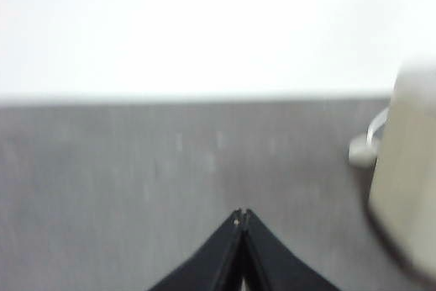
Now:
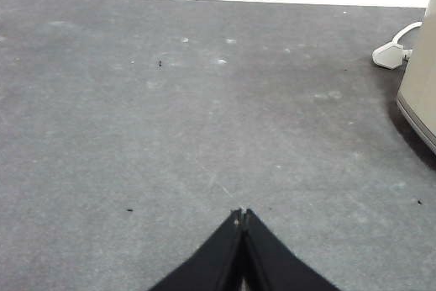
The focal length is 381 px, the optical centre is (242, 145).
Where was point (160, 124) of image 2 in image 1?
[155, 232]
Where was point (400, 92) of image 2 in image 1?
[371, 193]
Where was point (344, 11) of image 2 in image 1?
[324, 102]
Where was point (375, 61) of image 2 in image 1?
[350, 159]
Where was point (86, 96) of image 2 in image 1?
[88, 206]
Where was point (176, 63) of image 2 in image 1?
[171, 167]
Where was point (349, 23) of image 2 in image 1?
[328, 117]
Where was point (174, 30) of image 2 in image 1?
[169, 133]
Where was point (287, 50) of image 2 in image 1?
[272, 147]
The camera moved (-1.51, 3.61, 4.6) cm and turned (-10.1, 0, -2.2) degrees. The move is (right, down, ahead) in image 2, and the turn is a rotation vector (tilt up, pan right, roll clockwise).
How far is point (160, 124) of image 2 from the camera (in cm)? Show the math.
In image 1: (155, 232)
Lens distortion: small
Without the rotation = (155, 232) rotated by (10.1, 0, 2.2) degrees = (155, 160)
Shift in y = 160 − 124 = 36 px
Pixels from centre = 160 − 145 = 15 px
Depth = (focal length × move down − pixels from centre × move ahead) / shift = (381 × 3.61 − 15 × 4.6) / 36 = (1375.41 − 69) / 36 = 1306.41 / 36 = 36.3 cm
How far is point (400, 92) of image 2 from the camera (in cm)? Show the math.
In image 1: (371, 193)
Lens distortion: small
Without the rotation = (371, 193) rotated by (10.1, 0, 2.2) degrees = (369, 130)
Shift in y = 130 − 92 = 38 px
Pixels from centre = 130 − 145 = -15 px
Depth = (focal length × move down − pixels from centre × move ahead) / shift = (381 × 3.61 − (-15) × 4.6) / 38 = (1375.41 − (-69)) / 38 = 1444.41 / 38 = 38.0 cm
